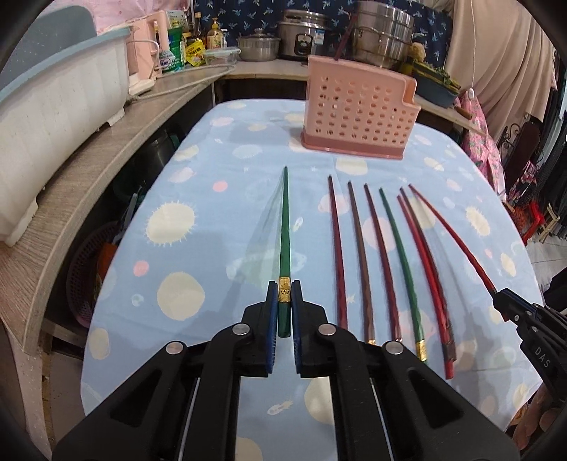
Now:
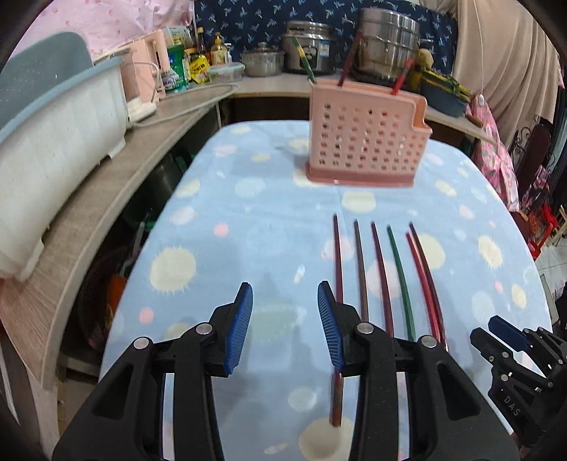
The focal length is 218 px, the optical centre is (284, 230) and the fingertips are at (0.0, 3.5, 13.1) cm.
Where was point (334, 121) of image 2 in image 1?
[331, 92]
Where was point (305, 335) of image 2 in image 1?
[306, 281]
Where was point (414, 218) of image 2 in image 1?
[404, 184]
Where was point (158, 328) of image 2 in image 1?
[153, 280]
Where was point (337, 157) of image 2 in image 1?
[332, 126]
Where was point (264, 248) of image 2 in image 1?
[263, 200]
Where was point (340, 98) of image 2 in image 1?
[336, 72]
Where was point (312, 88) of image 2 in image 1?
[307, 66]
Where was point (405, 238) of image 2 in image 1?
[397, 200]
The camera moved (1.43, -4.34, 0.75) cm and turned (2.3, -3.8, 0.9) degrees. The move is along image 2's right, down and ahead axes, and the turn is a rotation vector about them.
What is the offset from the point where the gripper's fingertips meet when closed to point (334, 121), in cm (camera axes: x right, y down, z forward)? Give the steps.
Same point in image 1: (331, 92)
Lens distortion: too large to triangulate
Estimated depth ~ 25.0 cm
Right of the camera ~ 6.4 cm
Down from the camera ~ -14.0 cm
Offset = (right, down, depth) - fingertips = (6.4, -14.0, 25.0) - (0.0, 3.5, 13.1) = (6.4, -17.5, 11.9) cm
Is that point where the fingertips would close? no
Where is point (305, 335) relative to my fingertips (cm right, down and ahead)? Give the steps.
Same point in image 1: (306, 281)
Lens distortion: too large to triangulate
Estimated depth ~ 18.5 cm
Right of the camera ~ 1.9 cm
Down from the camera ~ 9.8 cm
Offset = (right, down, depth) - fingertips = (1.9, 9.8, 18.5) - (0.0, 3.5, 13.1) = (1.9, 6.3, 5.4) cm
Is that point where the fingertips would close? no
